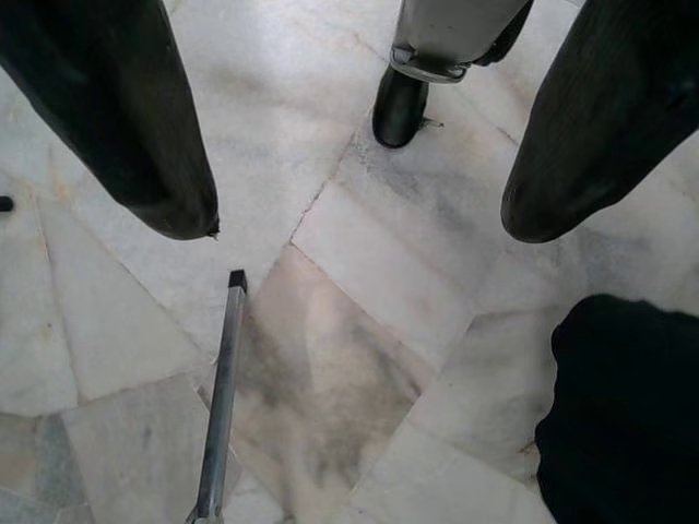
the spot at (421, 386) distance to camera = 67 cm
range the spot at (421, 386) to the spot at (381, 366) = 7 cm
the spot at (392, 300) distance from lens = 65 cm
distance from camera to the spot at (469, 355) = 66 cm
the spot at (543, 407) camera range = 67 cm
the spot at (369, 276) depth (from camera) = 65 cm
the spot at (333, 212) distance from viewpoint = 64 cm
